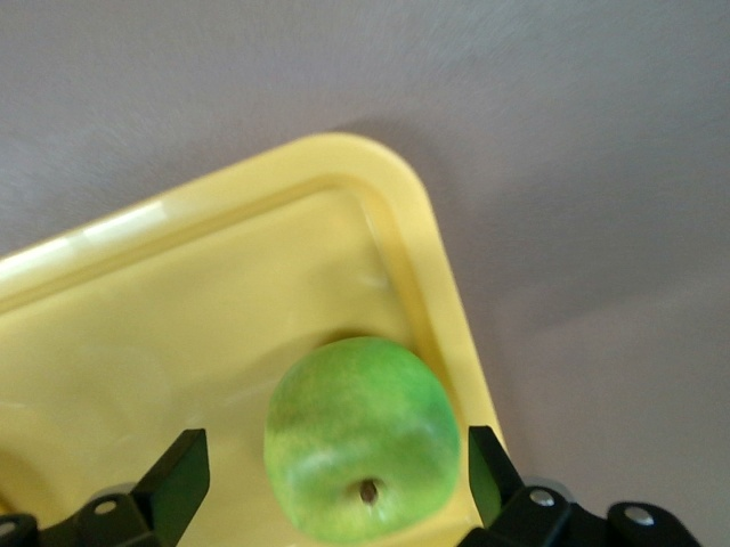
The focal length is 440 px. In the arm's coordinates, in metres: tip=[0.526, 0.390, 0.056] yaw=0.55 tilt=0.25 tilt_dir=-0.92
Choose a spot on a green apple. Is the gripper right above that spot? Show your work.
Green apple: pixel (363, 439)
Where the gripper would land: (338, 435)
Gap right in the image ≈ 0.009 m
Gap up in the image ≈ 0.003 m
Image right, in the arm's axes = (cos(yaw), sin(yaw)) = (cos(0.55), sin(0.55)) = (0.853, 0.523)
Image up, in the arm's axes = (-sin(yaw), cos(yaw)) = (-0.523, 0.853)
Move = gap right × image right + gap up × image up = 0.009 × (0.853, 0.523) + 0.003 × (-0.523, 0.853) = (0.006, 0.007) m
New position = tip + move = (0.526, 0.390) + (0.006, 0.007) = (0.532, 0.397) m
Length of the move = √(0.006² + 0.007²) = 0.009 m
Lined up (within 0.02 m)? 0.009 < 0.02, so yes
